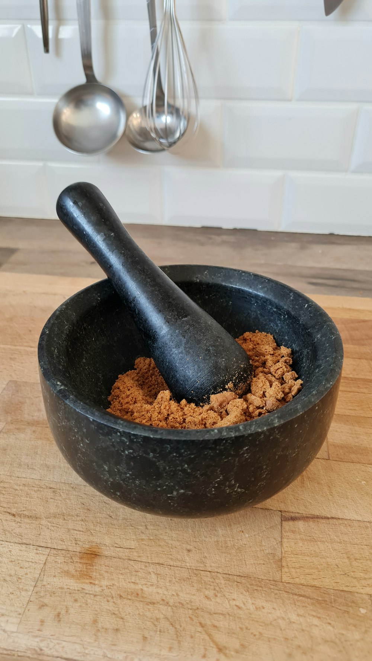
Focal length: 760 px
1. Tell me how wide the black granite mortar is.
12.8 centimeters.
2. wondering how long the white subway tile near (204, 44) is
21.0 centimeters.
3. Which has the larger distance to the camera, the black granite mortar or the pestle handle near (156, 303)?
The pestle handle.
